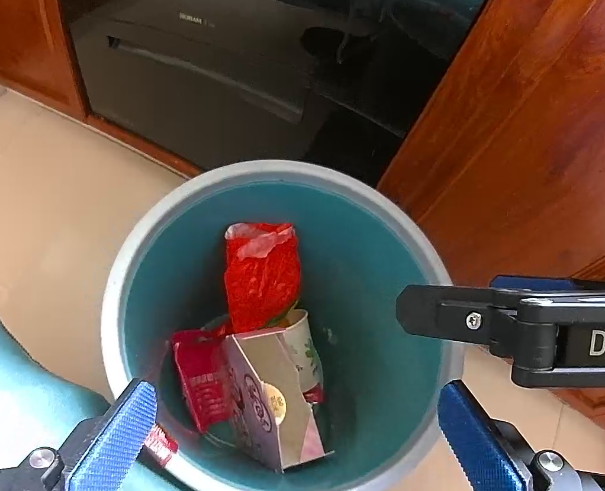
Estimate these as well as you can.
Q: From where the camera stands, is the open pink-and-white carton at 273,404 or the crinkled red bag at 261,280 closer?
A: The open pink-and-white carton
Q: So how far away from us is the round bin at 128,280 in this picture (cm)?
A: 20.0 cm
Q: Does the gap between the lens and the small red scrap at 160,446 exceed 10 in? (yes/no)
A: No
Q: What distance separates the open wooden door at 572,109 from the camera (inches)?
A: 9.8 in
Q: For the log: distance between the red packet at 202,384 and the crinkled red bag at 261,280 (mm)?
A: 139 mm
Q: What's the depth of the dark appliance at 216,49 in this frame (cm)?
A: 40.4 cm
